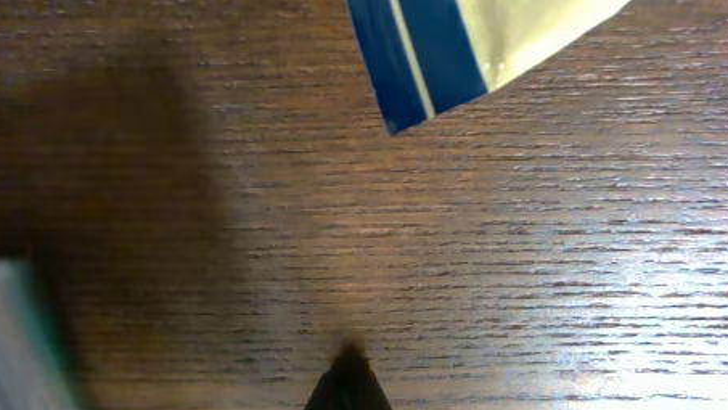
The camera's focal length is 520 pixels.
Which is nearer in depth, pixel 69,378 or pixel 87,81?
Pixel 87,81.

Work out how far pixel 481,344 is from the camera's viewpoint.
3.6 inches.

What's the depth of pixel 709,163 in this frame?
3.0 inches.

